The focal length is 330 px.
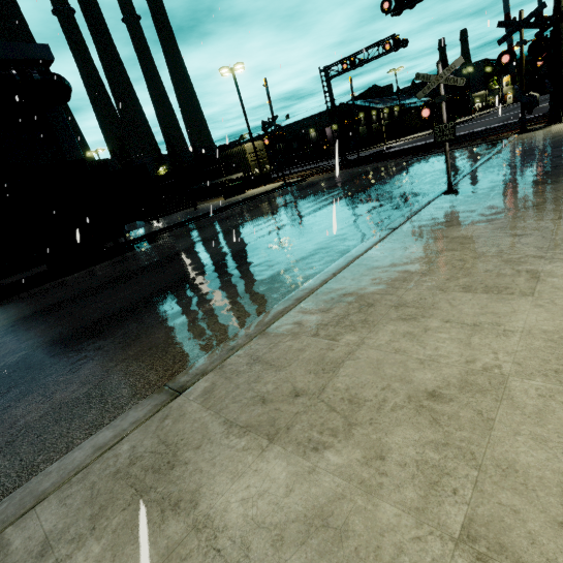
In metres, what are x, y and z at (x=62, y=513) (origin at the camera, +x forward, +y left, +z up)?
(2.33, 1.49, -1.59)

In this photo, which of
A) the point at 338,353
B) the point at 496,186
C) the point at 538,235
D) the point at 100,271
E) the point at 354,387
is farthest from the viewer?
the point at 100,271

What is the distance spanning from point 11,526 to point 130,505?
2.94ft

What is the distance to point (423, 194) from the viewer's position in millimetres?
10068

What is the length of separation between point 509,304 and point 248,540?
116 inches

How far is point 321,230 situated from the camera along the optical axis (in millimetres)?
9241

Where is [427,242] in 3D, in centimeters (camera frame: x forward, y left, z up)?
(529, -238, 64)

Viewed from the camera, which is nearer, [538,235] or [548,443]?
[548,443]

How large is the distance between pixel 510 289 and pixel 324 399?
2.30m

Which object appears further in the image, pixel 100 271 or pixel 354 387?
pixel 100 271

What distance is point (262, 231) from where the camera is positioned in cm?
1150

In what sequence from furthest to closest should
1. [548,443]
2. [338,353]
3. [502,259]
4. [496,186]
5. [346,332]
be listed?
1. [496,186]
2. [502,259]
3. [346,332]
4. [338,353]
5. [548,443]

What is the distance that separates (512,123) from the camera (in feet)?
70.2

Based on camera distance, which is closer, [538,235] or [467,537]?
[467,537]

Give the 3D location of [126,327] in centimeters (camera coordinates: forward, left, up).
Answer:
(624, 285, -86)

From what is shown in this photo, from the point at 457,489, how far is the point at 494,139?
21982 mm

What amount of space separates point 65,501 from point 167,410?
906 mm

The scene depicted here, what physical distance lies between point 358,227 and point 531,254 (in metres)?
4.78

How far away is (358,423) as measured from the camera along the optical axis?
90.5 inches

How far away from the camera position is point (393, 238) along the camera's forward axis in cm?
598

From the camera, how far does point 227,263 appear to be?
28.4 feet

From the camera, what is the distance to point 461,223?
5679 mm

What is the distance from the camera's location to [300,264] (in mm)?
6899
